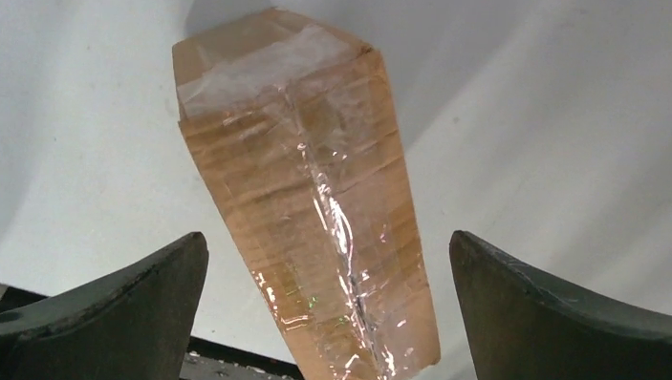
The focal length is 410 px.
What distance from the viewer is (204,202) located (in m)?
0.344

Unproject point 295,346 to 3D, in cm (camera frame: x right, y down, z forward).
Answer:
(-1.9, 7.4, 19.5)

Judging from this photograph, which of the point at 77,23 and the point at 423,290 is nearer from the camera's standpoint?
the point at 423,290

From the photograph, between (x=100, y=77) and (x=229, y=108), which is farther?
(x=100, y=77)

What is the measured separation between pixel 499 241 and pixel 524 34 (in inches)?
8.64

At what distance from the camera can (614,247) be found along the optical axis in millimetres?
509

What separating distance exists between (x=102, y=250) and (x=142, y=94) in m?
0.144

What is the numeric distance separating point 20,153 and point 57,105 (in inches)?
1.85

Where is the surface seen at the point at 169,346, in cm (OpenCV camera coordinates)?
(-4.7, 4.4, 11.5)

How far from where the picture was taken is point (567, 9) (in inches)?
13.20

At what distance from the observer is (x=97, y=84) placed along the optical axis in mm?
280

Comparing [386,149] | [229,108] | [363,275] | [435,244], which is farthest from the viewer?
[435,244]

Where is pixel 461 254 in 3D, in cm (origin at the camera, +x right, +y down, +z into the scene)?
(4.2, 2.2, 13.7)

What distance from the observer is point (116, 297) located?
0.088 meters

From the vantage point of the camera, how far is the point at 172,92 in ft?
0.966

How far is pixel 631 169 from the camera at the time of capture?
1.469 feet

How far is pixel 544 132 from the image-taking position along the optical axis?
1.288 feet

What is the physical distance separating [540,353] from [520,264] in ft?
0.093

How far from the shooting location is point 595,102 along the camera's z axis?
15.35 inches

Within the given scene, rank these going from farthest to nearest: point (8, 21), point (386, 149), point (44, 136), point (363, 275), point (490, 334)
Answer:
point (44, 136) > point (8, 21) > point (363, 275) > point (386, 149) > point (490, 334)

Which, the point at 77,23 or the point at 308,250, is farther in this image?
the point at 77,23

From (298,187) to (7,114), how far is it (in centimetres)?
24.7

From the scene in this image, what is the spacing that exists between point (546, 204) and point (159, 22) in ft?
1.330
